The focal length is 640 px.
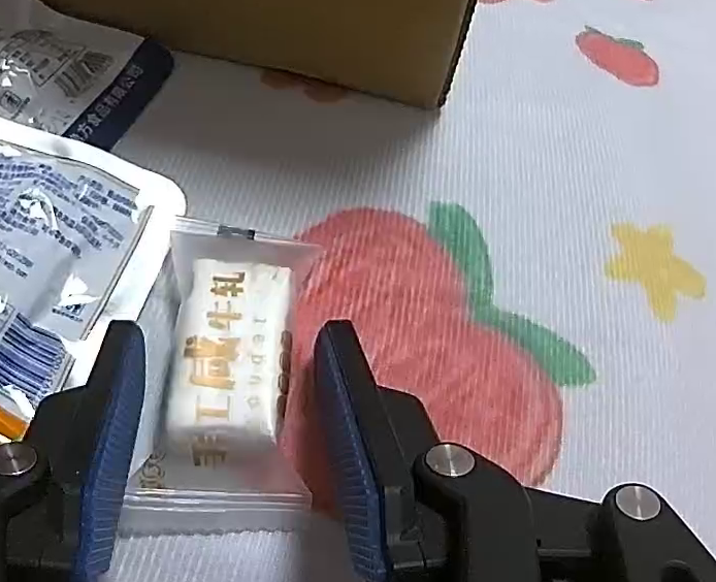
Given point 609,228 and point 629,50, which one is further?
point 629,50

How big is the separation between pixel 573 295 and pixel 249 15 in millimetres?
112

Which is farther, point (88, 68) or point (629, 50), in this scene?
point (629, 50)

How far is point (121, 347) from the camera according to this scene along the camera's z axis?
0.344 ft

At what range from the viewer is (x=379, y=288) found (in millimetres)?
144

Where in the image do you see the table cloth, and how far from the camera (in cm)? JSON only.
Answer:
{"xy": [607, 136], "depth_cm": 18.5}

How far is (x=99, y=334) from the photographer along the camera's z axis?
124 millimetres

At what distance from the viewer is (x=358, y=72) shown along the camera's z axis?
0.557 feet

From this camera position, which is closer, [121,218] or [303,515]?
[303,515]

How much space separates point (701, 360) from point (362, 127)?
111mm

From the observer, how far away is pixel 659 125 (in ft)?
0.632

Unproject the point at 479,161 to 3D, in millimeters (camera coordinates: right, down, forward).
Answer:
(34, -34, 170)

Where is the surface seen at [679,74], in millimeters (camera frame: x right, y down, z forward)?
(127, -75, 212)

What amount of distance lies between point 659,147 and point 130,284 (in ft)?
0.536

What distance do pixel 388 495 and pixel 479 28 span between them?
17.4 centimetres

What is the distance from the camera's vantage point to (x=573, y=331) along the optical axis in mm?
145

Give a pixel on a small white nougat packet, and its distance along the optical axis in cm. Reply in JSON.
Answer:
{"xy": [225, 368], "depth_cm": 11.3}

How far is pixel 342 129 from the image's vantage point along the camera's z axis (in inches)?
6.64

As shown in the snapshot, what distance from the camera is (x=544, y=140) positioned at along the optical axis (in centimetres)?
17.9
